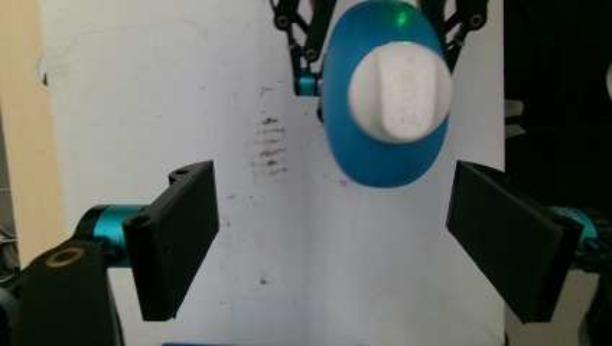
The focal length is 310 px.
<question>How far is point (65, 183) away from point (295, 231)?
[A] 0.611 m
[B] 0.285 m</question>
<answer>B</answer>
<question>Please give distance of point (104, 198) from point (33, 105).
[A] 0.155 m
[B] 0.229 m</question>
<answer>A</answer>
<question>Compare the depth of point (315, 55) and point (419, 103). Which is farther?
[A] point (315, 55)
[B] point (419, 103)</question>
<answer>A</answer>
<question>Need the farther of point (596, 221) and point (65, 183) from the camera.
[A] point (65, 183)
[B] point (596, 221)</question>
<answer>A</answer>
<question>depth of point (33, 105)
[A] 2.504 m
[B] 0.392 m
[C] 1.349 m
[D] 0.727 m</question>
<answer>B</answer>
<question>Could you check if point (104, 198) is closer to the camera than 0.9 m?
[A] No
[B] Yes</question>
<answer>B</answer>
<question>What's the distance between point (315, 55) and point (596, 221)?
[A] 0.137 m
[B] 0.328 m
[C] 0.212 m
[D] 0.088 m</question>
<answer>A</answer>
